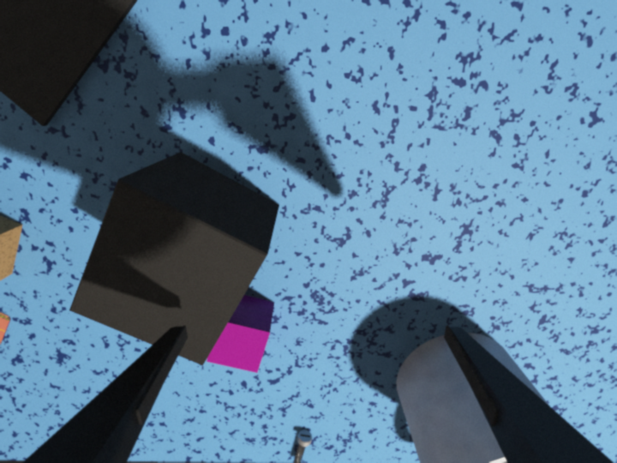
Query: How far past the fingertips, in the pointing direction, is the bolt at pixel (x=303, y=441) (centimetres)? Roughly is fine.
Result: 7 cm
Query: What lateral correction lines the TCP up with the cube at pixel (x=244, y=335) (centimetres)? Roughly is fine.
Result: Left: 4 cm
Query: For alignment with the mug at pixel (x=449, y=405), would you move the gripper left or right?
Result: Right
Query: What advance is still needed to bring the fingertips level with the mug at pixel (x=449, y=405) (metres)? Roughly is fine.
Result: 0.03 m
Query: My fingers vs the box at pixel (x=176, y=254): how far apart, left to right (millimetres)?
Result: Left: 55 mm
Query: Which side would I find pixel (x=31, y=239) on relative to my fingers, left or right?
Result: Left
